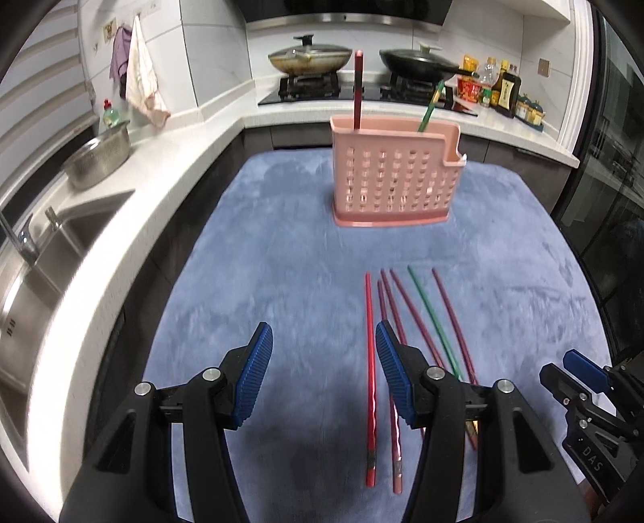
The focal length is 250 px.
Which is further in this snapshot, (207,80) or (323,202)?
(207,80)

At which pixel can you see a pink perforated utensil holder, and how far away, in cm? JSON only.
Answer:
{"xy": [388, 177], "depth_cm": 29.3}

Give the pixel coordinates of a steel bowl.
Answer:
(98, 161)

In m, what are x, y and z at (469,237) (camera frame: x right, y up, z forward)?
(0.228, 0.037, 0.334)

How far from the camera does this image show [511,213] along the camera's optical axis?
0.373m

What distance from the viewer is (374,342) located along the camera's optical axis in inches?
9.66

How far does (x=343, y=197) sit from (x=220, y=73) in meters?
0.809

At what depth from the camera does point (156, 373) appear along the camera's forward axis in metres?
0.223

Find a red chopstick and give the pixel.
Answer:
(358,92)

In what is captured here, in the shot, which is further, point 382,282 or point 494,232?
point 494,232

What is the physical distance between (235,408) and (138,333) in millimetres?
340

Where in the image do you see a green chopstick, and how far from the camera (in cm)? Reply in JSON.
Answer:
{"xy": [429, 109], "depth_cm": 27.0}

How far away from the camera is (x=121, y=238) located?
28.1 centimetres

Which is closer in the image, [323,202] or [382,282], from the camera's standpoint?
[382,282]

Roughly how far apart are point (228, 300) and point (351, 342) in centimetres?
15.6

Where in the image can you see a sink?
[36, 249]

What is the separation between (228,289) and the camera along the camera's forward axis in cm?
29.7

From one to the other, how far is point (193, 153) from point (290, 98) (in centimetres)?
41.7

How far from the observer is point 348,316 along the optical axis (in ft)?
0.877

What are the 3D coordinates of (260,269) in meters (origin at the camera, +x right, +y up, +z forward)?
(-0.080, -0.011, 0.314)

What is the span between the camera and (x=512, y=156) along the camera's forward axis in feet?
2.069

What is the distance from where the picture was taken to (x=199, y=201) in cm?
47.4

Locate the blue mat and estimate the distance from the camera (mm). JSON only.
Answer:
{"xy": [281, 261], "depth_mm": 323}
